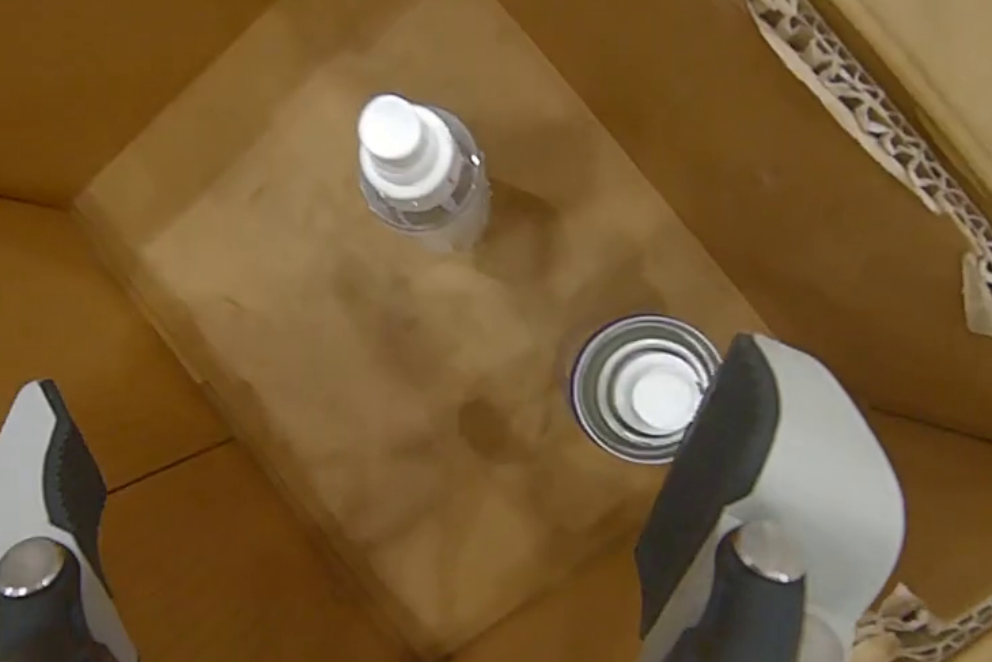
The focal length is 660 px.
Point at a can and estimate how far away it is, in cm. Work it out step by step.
Location: (642, 377)
Opposite edges: (604, 448), (670, 317)
Size in pixels = sqrt((670 - 604)**2 + (448 - 317)**2) = 147 px
Real size ~ 6.2 cm
Distance = focal length * real size / size in pixels = 660 * 6.2 / 147 = 27.8 cm
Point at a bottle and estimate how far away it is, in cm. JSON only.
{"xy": [424, 178], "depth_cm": 17.4}
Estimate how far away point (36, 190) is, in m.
0.301
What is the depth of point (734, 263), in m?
0.252
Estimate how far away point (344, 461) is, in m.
0.306
